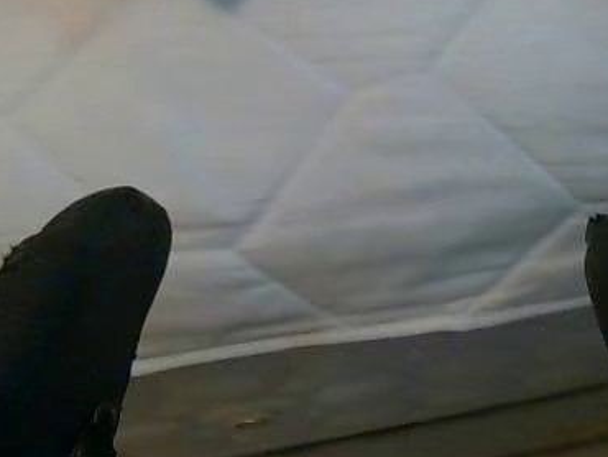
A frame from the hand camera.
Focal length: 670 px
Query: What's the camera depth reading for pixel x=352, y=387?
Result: That's 424 millimeters.
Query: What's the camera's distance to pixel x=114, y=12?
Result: Roughly 329 millimeters from the viewpoint.
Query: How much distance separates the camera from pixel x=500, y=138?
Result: It's roughly 288 millimeters from the lens.
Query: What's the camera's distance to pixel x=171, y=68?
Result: It's roughly 312 millimeters from the lens.
